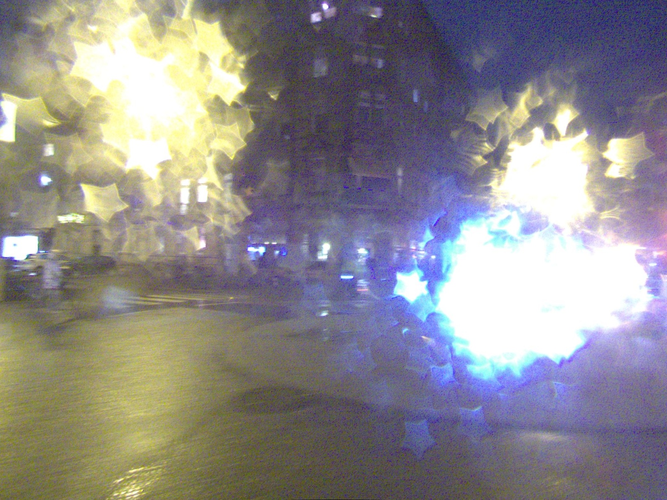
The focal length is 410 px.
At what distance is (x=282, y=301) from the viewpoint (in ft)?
45.4

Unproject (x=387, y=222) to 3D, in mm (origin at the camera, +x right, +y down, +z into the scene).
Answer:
(3278, -1600, 24876)

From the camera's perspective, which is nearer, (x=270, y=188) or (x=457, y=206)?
(x=270, y=188)

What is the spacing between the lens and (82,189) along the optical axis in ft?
127

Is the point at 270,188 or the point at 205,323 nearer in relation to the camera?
the point at 205,323

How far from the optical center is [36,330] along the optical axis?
10.4 metres

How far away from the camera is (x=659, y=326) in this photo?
29.4ft

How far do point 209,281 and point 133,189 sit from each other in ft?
63.5

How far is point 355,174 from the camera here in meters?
25.1

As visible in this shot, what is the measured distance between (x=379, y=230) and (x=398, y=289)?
5265 millimetres

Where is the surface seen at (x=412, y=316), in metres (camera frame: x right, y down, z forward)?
(1.86, 1.51, 9.56)

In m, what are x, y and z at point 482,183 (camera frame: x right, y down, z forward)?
(18.93, -8.01, 51.68)

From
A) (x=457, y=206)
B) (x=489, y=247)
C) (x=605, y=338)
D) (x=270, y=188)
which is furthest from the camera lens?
(x=489, y=247)

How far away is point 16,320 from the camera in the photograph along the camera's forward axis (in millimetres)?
8975

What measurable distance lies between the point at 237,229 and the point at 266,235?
2486 millimetres

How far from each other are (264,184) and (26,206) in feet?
112

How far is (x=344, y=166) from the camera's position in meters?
24.2

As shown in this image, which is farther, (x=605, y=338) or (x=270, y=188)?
(x=270, y=188)

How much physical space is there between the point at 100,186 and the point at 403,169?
27.6 metres

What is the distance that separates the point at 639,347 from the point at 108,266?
3079cm

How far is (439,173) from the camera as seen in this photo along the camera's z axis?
34.6 meters

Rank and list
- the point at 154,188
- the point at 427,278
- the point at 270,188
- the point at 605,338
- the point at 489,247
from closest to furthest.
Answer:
the point at 605,338 < the point at 427,278 < the point at 270,188 < the point at 154,188 < the point at 489,247

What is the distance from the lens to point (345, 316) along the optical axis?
9.40 meters
